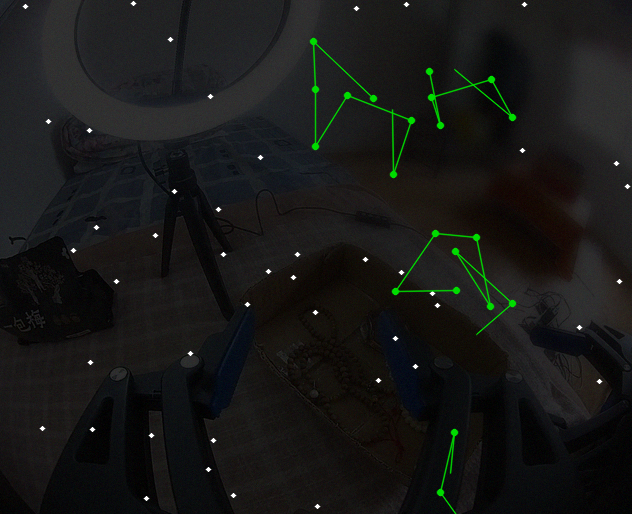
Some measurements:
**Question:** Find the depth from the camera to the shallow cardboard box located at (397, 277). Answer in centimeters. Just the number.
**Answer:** 29.4

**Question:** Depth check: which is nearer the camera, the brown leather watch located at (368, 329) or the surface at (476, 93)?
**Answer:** brown leather watch located at (368, 329)

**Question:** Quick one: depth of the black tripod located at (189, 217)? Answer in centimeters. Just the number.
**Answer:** 25.1

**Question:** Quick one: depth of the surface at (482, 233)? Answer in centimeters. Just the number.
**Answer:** 113.0

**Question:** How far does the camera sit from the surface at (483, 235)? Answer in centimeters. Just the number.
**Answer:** 111.8

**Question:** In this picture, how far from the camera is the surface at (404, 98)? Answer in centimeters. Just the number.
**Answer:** 168.0

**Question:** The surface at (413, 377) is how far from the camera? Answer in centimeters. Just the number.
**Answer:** 7.2

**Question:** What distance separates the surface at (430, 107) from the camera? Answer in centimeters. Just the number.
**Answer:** 183.1

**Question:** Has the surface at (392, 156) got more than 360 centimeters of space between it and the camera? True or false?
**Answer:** false

